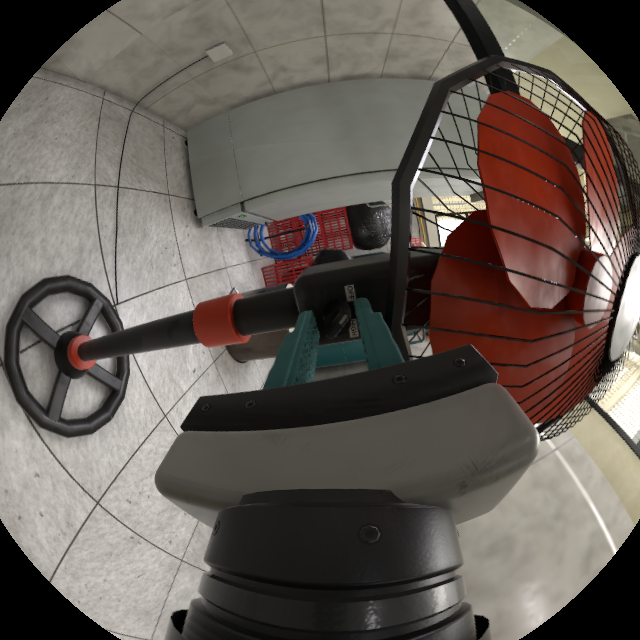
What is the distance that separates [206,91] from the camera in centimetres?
56.3

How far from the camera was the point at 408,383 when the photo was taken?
62mm

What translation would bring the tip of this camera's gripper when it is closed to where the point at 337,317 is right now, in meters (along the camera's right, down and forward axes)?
(0.000, 0.000, -0.019)

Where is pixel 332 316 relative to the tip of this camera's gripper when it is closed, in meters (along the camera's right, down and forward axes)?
(-0.004, -0.001, -0.015)

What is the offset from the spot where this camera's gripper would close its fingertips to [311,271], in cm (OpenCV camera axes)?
(-2.1, -4.3, 1.9)

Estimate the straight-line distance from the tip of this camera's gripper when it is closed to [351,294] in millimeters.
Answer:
24

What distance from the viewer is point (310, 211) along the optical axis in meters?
1.390

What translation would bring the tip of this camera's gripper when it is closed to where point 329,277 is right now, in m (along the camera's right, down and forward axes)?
(-0.005, -0.034, 0.000)

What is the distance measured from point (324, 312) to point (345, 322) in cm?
2.3

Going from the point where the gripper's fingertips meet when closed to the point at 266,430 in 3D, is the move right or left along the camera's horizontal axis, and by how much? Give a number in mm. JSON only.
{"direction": "left", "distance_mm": 29}

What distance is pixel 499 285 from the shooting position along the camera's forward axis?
0.144 m

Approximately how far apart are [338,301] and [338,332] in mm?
26

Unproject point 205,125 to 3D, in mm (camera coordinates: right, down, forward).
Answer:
(-603, -1024, 774)

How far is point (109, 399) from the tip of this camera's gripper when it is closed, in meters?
0.663

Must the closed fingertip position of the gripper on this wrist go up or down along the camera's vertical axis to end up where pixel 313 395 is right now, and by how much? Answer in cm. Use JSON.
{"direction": "down", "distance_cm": 2.6}

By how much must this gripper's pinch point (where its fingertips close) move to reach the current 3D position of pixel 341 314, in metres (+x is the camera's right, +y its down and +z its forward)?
(0.002, -0.002, -0.022)

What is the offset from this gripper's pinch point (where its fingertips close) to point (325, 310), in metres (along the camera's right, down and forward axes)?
(-0.009, -0.006, -0.005)

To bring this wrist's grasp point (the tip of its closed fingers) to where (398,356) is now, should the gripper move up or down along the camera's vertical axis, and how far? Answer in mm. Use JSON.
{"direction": "down", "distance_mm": 17}

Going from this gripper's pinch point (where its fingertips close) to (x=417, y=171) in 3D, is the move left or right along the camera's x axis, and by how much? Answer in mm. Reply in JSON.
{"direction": "right", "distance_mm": 45}

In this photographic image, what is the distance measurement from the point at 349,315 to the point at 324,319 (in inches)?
0.77
